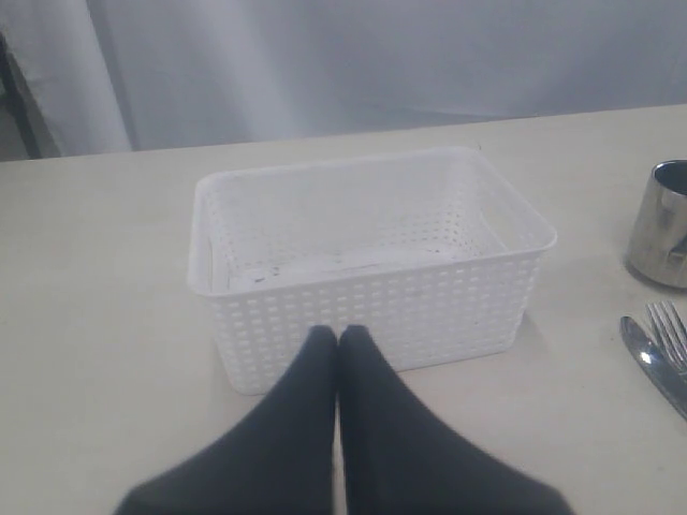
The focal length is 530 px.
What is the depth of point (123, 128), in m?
0.763
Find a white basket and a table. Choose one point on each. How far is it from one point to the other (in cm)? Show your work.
White basket: at (365, 311), depth ≈ 30.7 cm
Table: at (98, 323), depth ≈ 40.7 cm
Difference across the image ≈ 20.1 cm
Depth difference = 40.7 - 30.7 = 10.0 cm
Total distance = √(difference across the image² + depth difference²) = √(20.1² + 10.0²) = 22.5 cm
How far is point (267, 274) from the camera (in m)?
0.438
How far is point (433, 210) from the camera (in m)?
0.444
